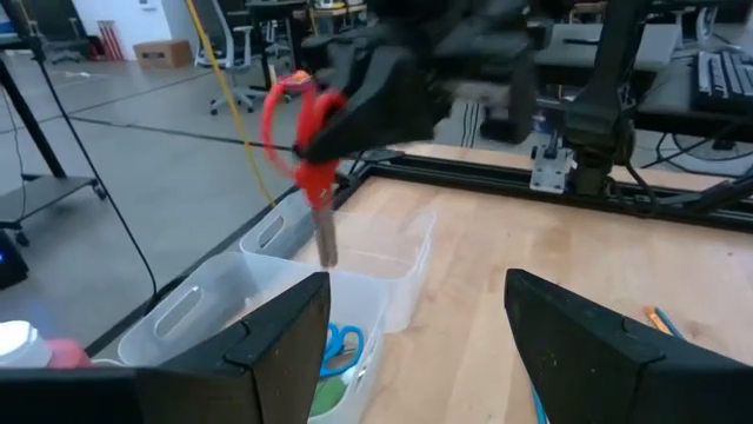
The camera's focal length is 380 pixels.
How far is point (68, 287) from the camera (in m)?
1.784
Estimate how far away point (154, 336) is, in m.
0.335
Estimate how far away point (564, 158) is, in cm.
65.9
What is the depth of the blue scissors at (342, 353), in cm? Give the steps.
True span ≈ 4.8 cm
Edges: (339, 373), (348, 325)
Span in the image = sqrt((348 - 339)^2 + (373 - 325)^2) = 49 px
Distance from the camera = focal length * true span / span in the image = 380 * 4.8 / 49 = 37.2 cm
